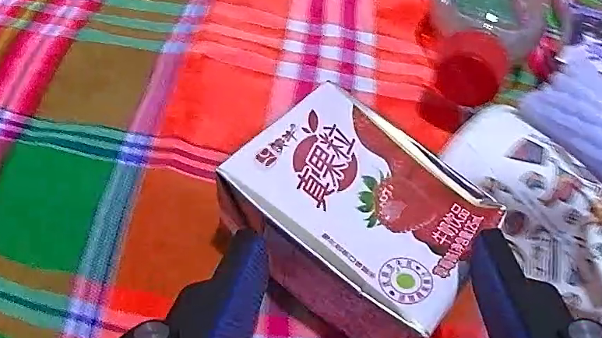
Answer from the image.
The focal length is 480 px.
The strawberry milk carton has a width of 69 millimeters.
